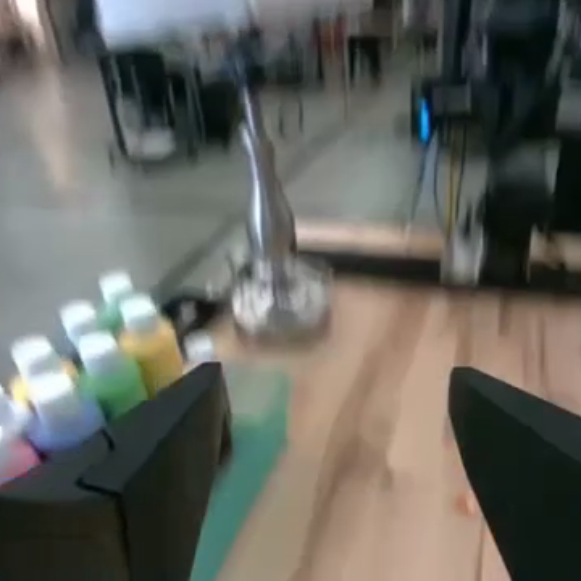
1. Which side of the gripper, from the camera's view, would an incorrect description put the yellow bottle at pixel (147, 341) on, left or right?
right
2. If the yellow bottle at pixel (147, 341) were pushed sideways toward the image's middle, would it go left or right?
right
